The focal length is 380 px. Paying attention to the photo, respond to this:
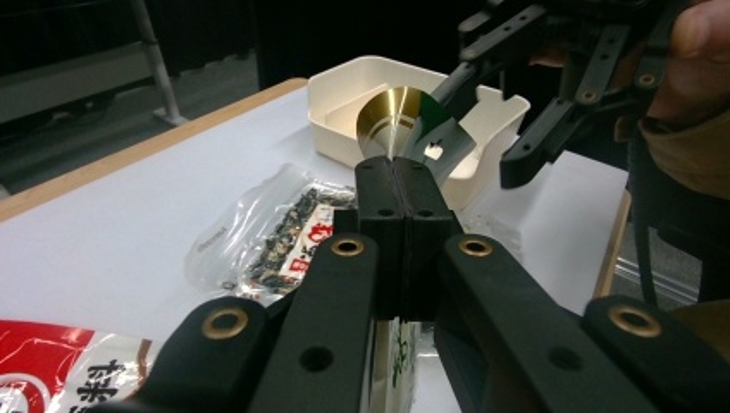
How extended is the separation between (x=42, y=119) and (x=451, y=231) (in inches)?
93.02

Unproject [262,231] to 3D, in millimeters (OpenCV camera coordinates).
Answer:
(-98, 23, 359)

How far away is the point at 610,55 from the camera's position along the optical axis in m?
0.17

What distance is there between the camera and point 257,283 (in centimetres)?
31.2

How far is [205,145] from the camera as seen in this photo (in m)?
0.50

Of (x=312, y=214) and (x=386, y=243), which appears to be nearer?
(x=386, y=243)

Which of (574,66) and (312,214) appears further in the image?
(312,214)

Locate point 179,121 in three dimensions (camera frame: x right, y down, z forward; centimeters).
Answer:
(-92.5, -42.9, 186.0)

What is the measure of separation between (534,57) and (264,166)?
33.6 cm

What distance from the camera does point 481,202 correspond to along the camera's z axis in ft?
1.39

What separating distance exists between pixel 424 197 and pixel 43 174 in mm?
1970

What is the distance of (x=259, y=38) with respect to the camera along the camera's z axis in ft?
4.90

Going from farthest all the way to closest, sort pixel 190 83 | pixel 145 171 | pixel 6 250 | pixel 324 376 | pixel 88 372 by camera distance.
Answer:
pixel 190 83 → pixel 145 171 → pixel 6 250 → pixel 88 372 → pixel 324 376

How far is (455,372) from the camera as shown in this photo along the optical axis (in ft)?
0.25

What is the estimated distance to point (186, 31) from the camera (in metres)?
2.25

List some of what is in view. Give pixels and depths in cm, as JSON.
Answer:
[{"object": "counter", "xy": [111, 233], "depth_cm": 36.7}, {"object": "white tray", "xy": [362, 85], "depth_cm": 50.9}, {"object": "green packet", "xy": [405, 121], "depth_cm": 15.2}, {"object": "red packet", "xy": [59, 365], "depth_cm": 25.4}, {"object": "seaweed bag", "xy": [259, 236], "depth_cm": 35.3}]

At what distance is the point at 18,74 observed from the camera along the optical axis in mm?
1373

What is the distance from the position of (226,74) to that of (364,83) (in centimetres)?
220.0
